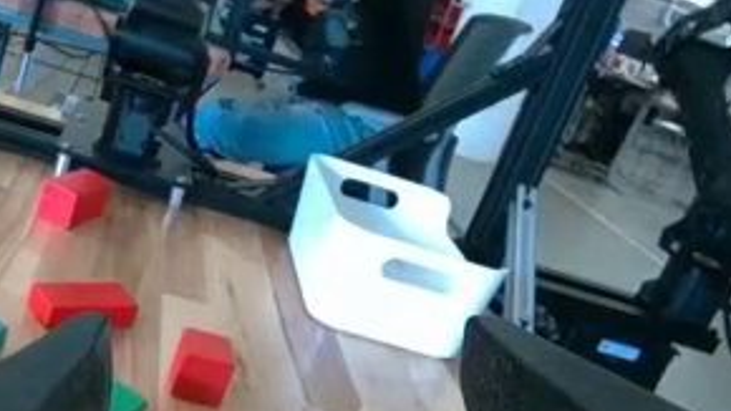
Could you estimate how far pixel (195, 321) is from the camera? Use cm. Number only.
53.9
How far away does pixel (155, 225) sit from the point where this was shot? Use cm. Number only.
66.7
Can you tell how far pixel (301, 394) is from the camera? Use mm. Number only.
507
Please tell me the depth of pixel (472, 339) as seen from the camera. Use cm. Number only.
10.9
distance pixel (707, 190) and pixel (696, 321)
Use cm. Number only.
14.1
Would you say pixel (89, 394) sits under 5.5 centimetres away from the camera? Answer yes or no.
No
